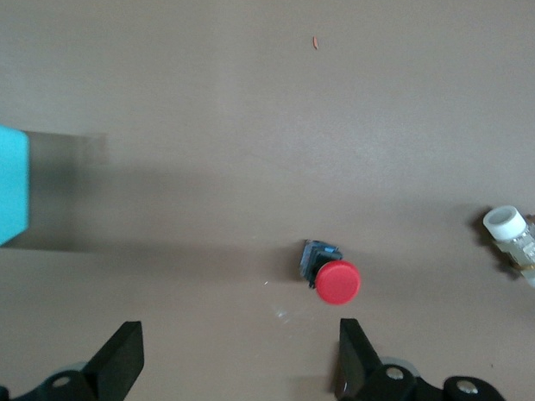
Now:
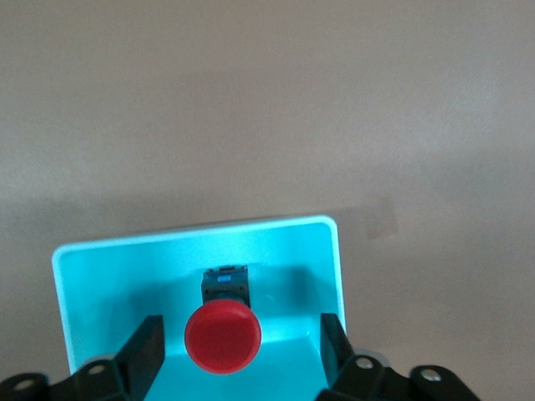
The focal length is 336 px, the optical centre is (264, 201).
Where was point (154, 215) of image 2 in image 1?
out of view
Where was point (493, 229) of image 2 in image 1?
[189, 176]
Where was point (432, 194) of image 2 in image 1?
[141, 138]
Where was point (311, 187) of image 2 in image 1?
[39, 111]
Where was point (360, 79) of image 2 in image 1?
[91, 33]
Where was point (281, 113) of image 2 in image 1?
[20, 46]
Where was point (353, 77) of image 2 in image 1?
[86, 30]
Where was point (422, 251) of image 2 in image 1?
[127, 181]
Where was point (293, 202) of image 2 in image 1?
[23, 119]
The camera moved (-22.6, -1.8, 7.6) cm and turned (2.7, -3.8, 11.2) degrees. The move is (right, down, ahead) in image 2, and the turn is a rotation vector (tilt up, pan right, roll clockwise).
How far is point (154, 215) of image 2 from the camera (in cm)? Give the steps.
In image 1: out of view, so can't triangulate
Estimated depth: about 23.2 cm
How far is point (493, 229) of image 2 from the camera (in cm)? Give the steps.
In image 1: (189, 176)
Lens distortion: small
Corrected for the turn = (189, 176) rotated by (-2.7, 3.8, -11.2) degrees = (210, 205)
Disparity in x = 210 - 493 = -283 px
Pixels from centre = 210 - 264 = -54 px
Depth = (focal length * move right - pixels from centre * move ahead) / disparity = (336 * (-22.6) - (-54) * 7.6) / (-283) = (-7593.6 - (-410.4)) / (-283) = -7183.2 / (-283) = 25.4 cm
